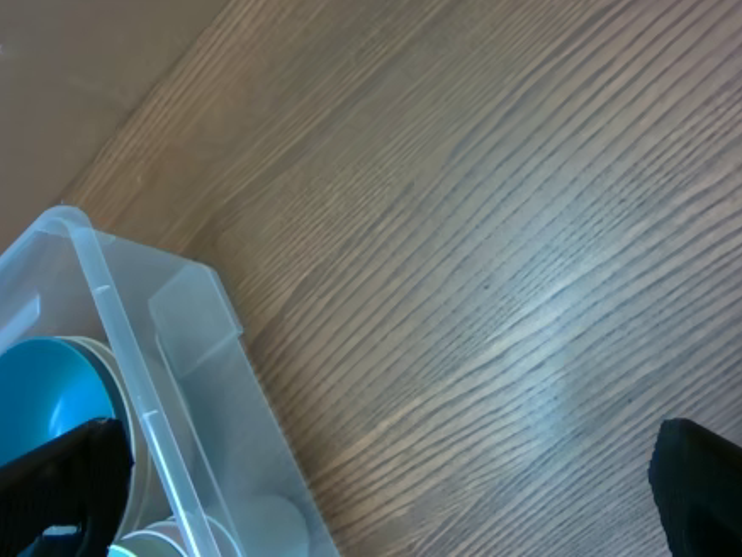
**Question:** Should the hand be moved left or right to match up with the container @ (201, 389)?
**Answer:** To center on the container @ (201, 389), the arm must translate left.

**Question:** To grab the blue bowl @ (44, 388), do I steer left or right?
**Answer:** The side of the gripper that the blue bowl @ (44, 388) is on is the left.

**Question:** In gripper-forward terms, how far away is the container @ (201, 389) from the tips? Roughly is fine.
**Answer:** Looking down the gripper's axis, the fingertips are behind the container @ (201, 389) by 28 cm.

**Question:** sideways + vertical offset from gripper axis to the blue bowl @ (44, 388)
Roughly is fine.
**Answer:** To line the gripper up with the blue bowl @ (44, 388) in its own frame, it should move 27 cm left and 21 cm down.

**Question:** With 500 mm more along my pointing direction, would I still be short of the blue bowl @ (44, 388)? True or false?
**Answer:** False.

